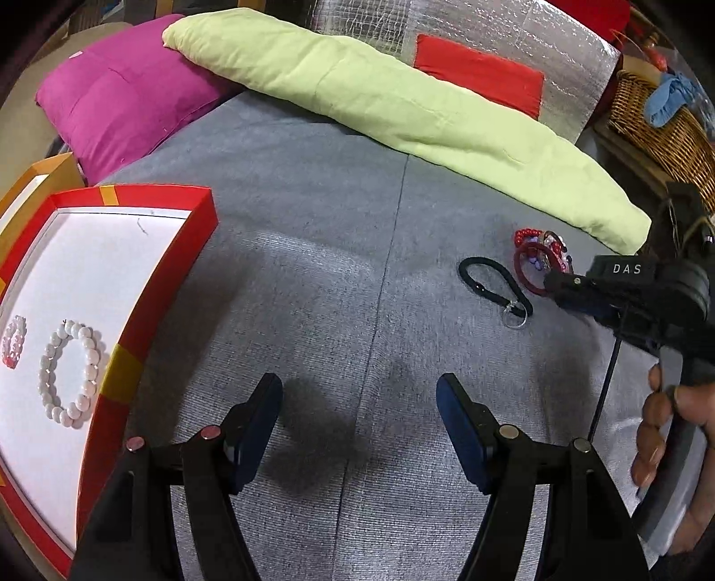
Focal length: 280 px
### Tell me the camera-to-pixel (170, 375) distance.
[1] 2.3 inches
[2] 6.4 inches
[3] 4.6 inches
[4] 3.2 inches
3

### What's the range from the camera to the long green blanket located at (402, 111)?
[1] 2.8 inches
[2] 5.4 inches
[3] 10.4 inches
3

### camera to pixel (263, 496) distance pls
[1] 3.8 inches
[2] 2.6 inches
1

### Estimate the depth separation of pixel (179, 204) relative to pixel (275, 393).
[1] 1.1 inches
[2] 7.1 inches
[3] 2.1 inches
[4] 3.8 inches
3

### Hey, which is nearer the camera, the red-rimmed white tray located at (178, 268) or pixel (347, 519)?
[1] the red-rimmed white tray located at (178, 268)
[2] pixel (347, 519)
2

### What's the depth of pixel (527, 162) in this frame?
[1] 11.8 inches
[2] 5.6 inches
1

